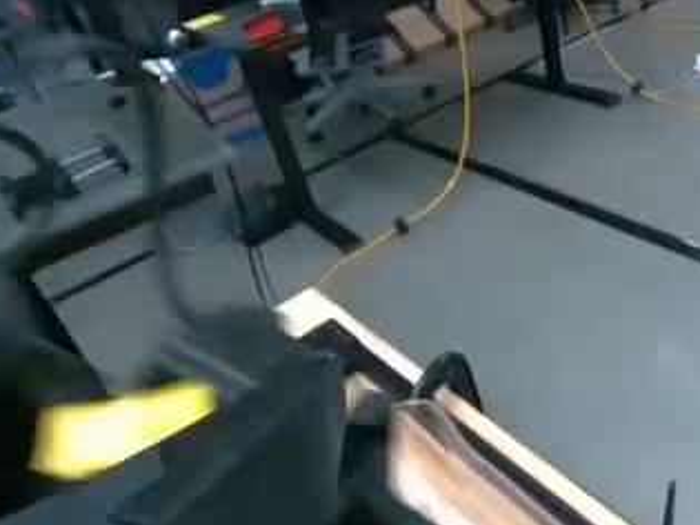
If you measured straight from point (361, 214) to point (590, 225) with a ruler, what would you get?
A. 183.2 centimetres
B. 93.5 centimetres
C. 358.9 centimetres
B
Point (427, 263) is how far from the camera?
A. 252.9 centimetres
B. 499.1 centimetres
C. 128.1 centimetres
A
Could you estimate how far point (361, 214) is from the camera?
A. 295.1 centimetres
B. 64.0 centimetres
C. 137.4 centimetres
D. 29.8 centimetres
A
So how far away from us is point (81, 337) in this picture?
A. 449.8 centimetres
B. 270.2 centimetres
B
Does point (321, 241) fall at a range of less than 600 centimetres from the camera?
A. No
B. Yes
B
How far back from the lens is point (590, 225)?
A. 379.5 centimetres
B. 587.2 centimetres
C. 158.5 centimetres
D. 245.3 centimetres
D
